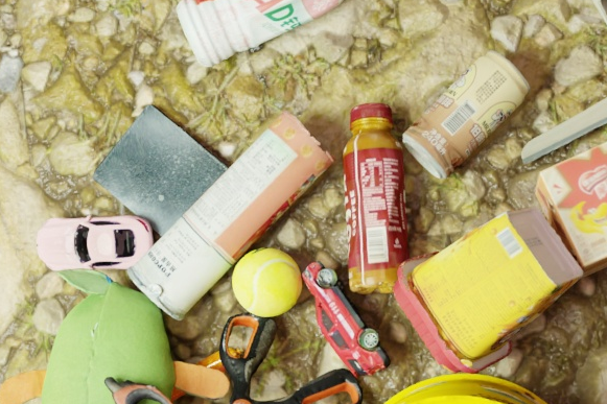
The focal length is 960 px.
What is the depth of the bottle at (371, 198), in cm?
89.8
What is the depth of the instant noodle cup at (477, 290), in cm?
83.1
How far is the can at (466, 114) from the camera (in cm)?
89.2
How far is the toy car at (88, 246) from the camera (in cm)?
94.3
